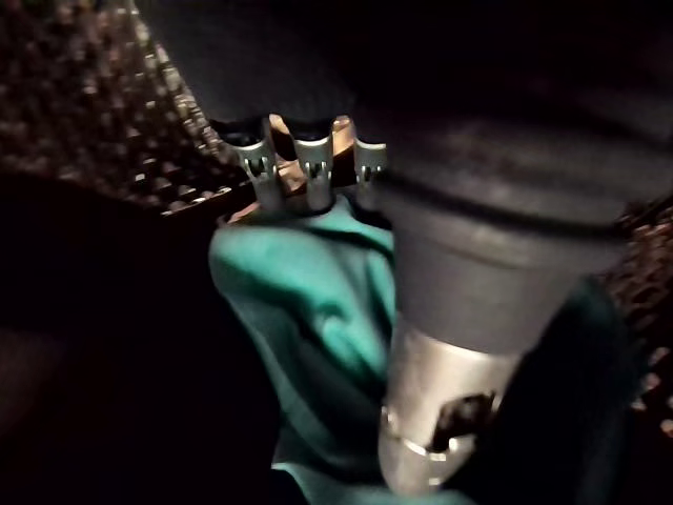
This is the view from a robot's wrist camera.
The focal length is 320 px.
camera depth of pixel (489, 407)	7.6 cm.
proximity winner pixel (411, 310) vs pixel (476, 189)	Pixel (476, 189).
depth reading for pixel (472, 399)	7.4 cm.
distance from camera to pixel (441, 316)	6.2 cm.
depth of pixel (241, 39)	6.5 cm.
pixel (459, 384) range from camera	7.0 cm.
Euclidean distance pixel (411, 310) to pixel (472, 399)	2.8 cm.
